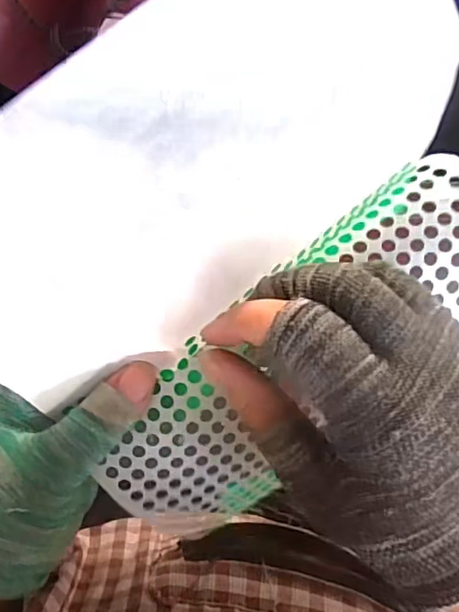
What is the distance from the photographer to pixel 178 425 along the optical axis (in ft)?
0.76

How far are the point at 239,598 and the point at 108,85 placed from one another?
233 mm

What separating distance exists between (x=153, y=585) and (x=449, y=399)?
173mm

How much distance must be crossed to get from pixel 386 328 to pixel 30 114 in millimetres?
135

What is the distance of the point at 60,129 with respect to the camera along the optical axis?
0.19 m

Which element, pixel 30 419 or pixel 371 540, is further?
pixel 30 419

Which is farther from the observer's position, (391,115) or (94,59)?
(391,115)

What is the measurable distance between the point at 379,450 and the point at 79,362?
0.12 m

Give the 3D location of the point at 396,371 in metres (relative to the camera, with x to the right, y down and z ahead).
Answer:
(0.049, 0.021, 0.174)

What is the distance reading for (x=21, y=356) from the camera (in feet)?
0.65

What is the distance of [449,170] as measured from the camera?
257 millimetres

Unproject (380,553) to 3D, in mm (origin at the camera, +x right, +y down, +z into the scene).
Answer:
(51, 86, 190)

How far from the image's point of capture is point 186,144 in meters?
0.19

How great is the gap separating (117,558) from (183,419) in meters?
0.12

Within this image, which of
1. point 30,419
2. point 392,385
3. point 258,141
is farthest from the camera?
point 30,419

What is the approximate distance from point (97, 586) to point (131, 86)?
0.765 ft

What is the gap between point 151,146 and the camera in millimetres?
192

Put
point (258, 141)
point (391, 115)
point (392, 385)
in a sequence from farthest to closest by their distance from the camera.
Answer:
point (391, 115), point (258, 141), point (392, 385)

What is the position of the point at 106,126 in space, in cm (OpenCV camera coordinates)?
(-4.3, -6.0, 19.0)

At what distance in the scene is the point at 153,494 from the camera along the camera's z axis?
9.31 inches

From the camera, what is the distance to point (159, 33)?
0.19 metres

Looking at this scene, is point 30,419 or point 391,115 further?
point 391,115

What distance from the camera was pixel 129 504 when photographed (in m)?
0.23
